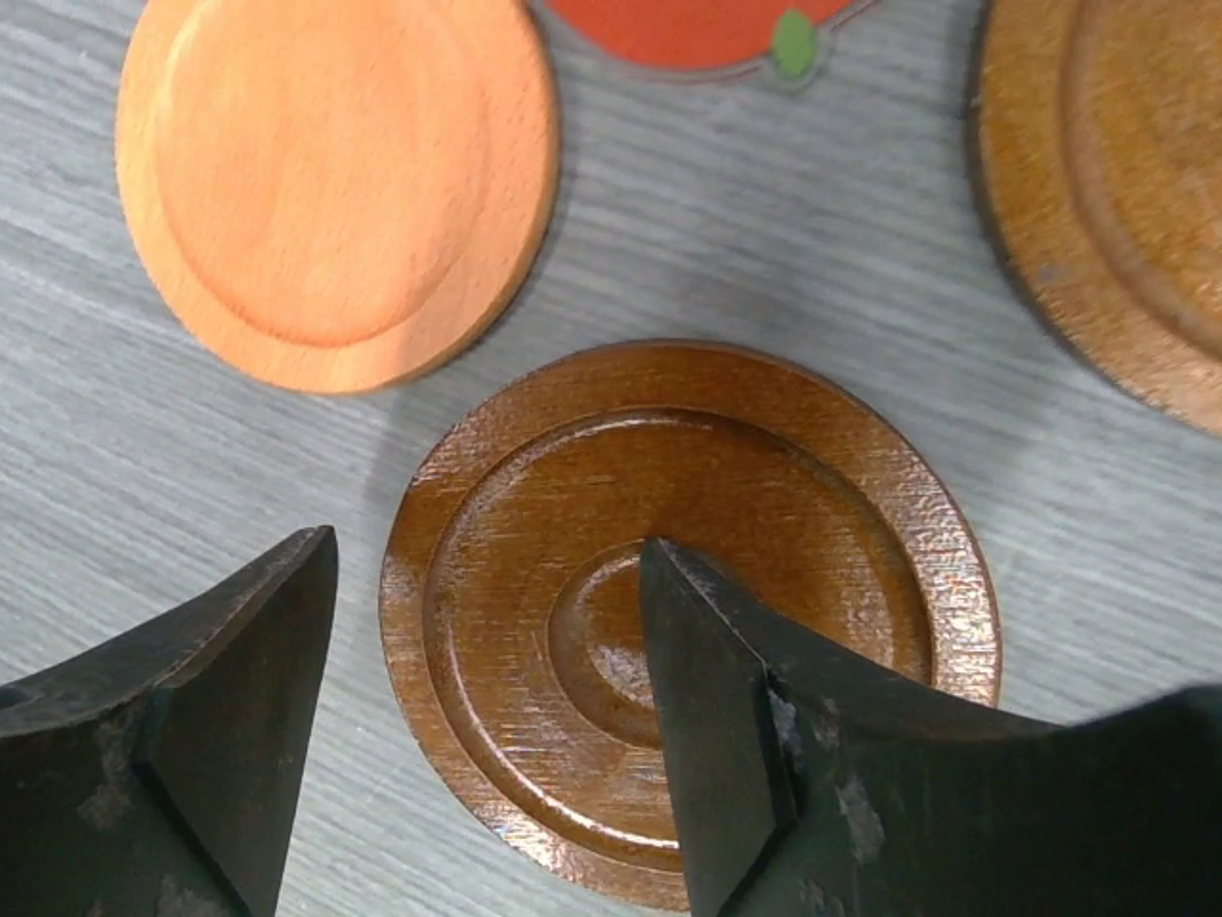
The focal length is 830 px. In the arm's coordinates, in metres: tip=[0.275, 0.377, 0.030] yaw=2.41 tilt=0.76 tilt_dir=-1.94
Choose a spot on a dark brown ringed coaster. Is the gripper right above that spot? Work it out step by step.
Dark brown ringed coaster: pixel (680, 440)
Going straight down, the gripper lands at: (491, 545)
Error right in the picture ≈ 0.034 m
Error up in the picture ≈ 0.021 m
Picture right, in the arm's axes = (cos(yaw), sin(yaw)) = (cos(2.41), sin(2.41)) = (-0.744, 0.668)
Picture up, in the arm's axes = (-sin(yaw), cos(yaw)) = (-0.668, -0.744)
Move = error right × picture right + error up × picture up = 0.034 × (-0.744, 0.668) + 0.021 × (-0.668, -0.744) = (-0.039, 0.007) m
New position = tip + move = (0.275, 0.377) + (-0.039, 0.007) = (0.236, 0.384) m
Length of the move = √((-0.039)² + 0.007²) = 0.040 m
Lined up (within 0.02 m)? 0.040 ≥ 0.02, so no
